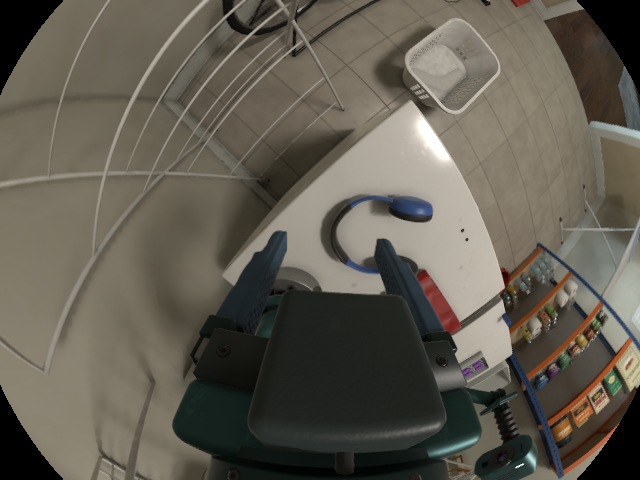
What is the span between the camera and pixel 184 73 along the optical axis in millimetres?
812

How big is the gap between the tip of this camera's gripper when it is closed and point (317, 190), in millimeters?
235

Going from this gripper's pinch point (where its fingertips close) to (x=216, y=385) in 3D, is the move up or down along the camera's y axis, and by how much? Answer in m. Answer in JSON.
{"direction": "down", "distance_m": 0.035}

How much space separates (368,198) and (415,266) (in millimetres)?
166

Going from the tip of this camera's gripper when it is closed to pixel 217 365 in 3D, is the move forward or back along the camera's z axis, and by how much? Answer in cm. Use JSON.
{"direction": "back", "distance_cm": 12.1}

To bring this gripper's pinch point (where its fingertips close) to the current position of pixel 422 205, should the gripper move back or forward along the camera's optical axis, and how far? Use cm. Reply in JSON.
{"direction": "forward", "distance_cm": 14.8}

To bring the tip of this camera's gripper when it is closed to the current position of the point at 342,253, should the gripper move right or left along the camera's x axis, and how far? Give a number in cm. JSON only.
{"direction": "right", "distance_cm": 3.5}

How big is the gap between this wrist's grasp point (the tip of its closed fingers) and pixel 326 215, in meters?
0.241

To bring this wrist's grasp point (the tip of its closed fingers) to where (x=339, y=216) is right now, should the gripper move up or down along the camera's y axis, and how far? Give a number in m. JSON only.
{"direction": "up", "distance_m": 0.044}

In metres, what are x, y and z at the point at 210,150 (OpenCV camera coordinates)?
(-0.622, -0.508, 1.018)

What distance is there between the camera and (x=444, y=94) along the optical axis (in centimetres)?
89.8

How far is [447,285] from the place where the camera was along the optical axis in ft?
1.524

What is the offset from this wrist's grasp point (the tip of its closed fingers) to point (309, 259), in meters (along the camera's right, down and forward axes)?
(-0.032, 0.038, 0.281)

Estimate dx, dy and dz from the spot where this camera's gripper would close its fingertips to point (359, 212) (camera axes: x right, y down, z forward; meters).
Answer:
(0.066, -0.056, 0.229)

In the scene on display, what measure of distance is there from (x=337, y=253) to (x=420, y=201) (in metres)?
0.179

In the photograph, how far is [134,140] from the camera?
555mm

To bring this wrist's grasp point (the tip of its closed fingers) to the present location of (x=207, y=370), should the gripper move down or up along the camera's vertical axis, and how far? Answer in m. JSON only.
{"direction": "down", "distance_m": 0.033}

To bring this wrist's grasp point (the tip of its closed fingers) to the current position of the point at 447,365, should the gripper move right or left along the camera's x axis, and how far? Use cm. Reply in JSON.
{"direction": "right", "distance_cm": 3.1}

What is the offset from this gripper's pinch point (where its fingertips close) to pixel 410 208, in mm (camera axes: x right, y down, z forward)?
(136, -54, 149)

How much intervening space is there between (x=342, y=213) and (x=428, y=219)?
5.88 inches
